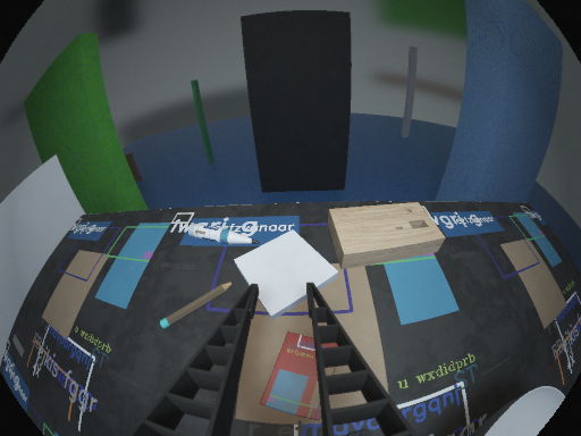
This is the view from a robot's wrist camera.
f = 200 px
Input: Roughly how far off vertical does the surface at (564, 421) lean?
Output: 9°
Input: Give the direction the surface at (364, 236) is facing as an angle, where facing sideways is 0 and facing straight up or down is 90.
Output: 90°
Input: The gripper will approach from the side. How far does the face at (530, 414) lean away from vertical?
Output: 49°
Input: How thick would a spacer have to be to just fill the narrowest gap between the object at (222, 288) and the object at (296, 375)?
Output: 3 inches
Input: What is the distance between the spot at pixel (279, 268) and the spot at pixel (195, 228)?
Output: 5 inches
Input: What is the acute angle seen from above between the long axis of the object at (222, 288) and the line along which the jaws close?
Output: 40°
